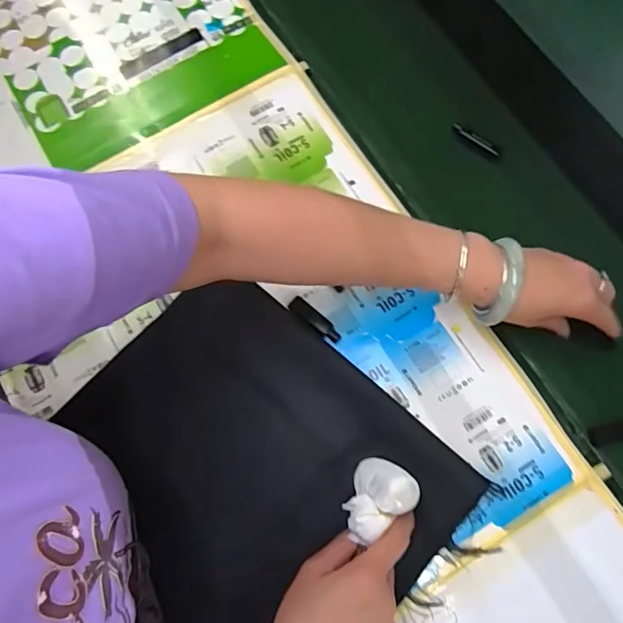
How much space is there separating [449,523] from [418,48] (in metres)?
0.507

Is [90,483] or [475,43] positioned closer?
[90,483]

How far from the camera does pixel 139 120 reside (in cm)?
54.7

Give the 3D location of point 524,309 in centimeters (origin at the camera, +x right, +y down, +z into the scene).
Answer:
(17.0, -0.1, 38.0)

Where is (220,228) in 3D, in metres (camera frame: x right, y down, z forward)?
(-0.058, -0.053, 0.328)

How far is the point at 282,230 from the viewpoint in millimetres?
337

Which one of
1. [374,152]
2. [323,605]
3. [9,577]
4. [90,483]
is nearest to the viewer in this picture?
[9,577]

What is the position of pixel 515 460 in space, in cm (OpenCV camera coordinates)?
(17.4, 12.7, 40.0)

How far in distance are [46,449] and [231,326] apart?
20.4 cm

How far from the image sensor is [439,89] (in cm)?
55.8

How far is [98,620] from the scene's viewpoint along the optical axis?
10.25 inches

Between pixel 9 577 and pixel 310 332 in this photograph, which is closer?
pixel 9 577

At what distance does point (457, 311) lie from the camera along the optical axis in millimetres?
449

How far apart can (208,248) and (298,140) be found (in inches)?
9.32

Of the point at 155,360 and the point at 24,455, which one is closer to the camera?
the point at 24,455

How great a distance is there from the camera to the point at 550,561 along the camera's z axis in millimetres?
377

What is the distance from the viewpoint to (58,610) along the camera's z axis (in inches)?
9.55

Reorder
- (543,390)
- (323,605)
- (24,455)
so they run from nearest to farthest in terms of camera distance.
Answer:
(24,455) → (323,605) → (543,390)

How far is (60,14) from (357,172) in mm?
391

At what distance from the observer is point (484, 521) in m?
0.388

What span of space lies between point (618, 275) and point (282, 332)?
35.2cm

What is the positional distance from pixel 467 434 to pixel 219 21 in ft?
1.691

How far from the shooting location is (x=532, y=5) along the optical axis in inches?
22.15
